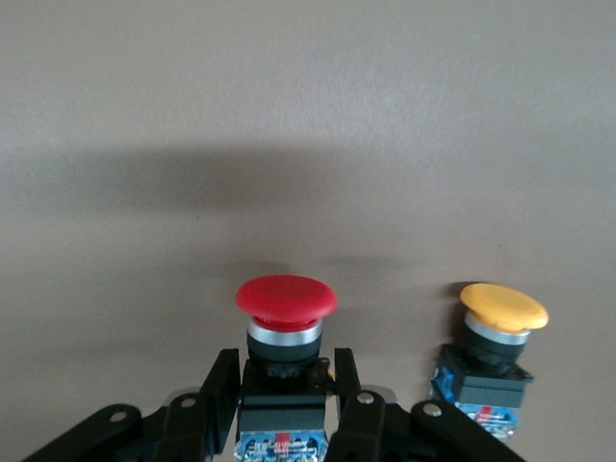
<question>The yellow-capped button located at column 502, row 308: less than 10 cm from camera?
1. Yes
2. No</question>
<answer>2</answer>
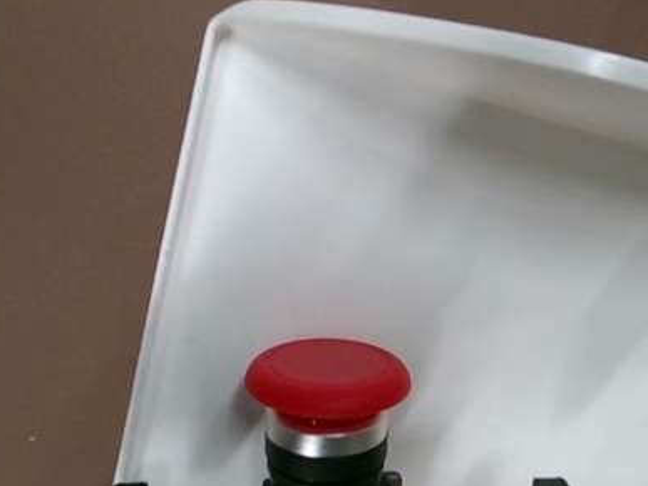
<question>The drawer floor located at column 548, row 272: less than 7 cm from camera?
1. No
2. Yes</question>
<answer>1</answer>
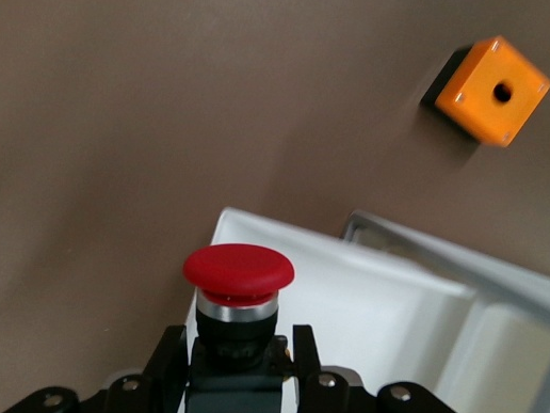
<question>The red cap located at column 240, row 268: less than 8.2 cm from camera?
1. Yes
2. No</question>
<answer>2</answer>
